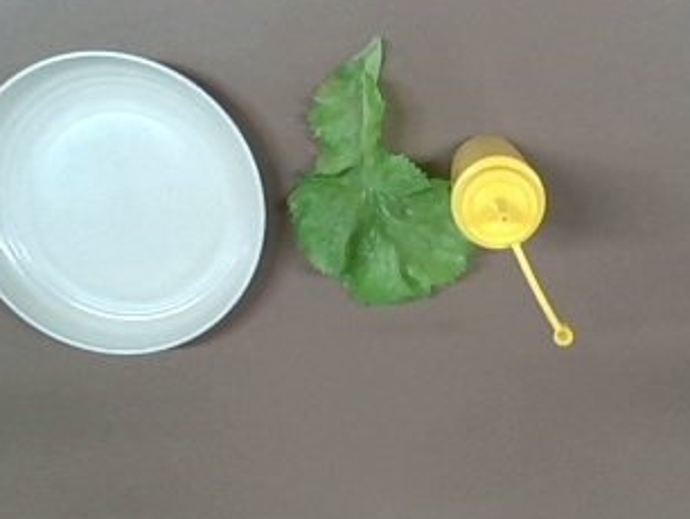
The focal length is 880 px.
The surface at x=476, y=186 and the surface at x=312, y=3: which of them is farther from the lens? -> surface at x=312, y=3
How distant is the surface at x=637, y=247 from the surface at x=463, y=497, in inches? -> 8.7
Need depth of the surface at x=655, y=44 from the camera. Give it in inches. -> 21.1
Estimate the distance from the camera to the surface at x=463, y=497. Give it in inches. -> 24.7
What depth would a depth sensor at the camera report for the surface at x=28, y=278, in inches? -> 24.3
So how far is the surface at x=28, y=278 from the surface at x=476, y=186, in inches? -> 13.3
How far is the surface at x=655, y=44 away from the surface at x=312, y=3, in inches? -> 8.6
